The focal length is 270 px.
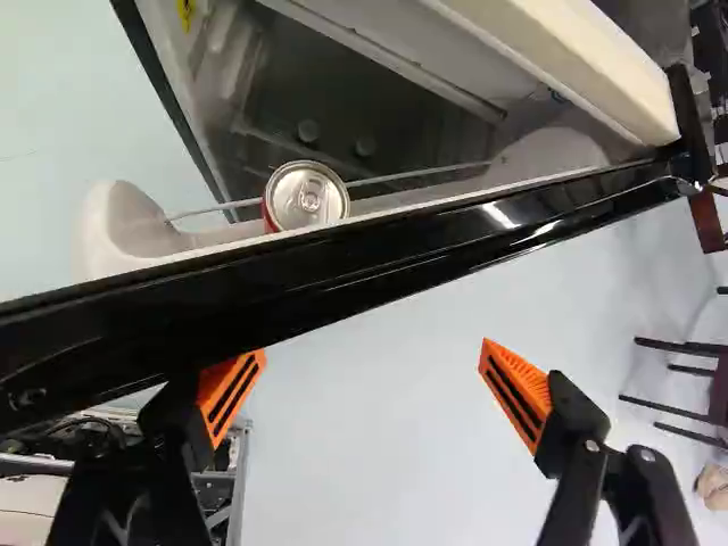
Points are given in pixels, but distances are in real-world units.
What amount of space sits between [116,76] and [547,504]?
7.242ft

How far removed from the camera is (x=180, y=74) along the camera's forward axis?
25.3 cm

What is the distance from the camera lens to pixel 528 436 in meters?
0.126

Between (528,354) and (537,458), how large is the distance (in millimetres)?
1276

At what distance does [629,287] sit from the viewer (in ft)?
4.970

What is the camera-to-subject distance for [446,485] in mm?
1018

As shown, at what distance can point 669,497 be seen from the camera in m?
0.082

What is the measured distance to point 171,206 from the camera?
0.729m

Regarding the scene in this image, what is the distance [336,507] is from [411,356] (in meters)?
0.539

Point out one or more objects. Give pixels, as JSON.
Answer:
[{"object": "dark chair", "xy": [720, 389]}]

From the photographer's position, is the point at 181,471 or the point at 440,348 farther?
the point at 440,348

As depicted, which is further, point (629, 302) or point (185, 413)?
point (629, 302)

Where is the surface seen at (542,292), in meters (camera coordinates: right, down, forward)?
(0.784, 0.042, 1.260)

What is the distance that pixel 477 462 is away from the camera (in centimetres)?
107.6

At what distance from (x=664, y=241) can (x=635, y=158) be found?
2182mm

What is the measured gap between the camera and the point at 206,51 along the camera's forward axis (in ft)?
0.915

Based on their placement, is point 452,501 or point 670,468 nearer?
point 670,468

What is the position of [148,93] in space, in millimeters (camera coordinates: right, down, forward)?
(-616, -519, 723)
